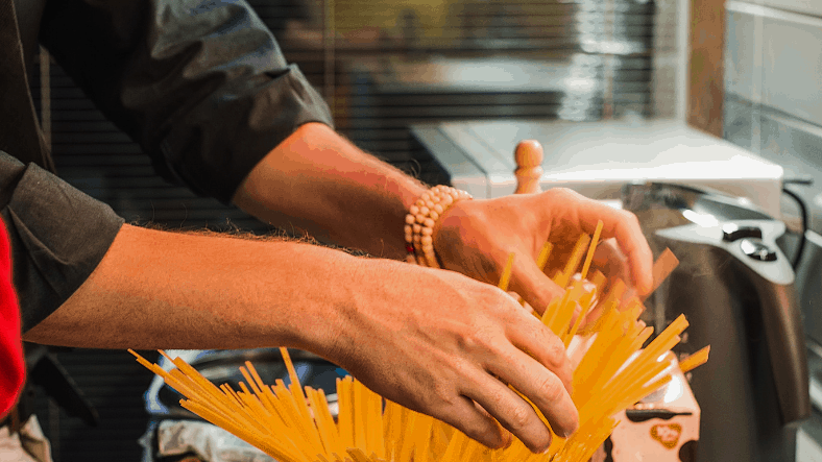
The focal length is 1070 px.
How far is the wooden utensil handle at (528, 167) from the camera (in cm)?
93.8
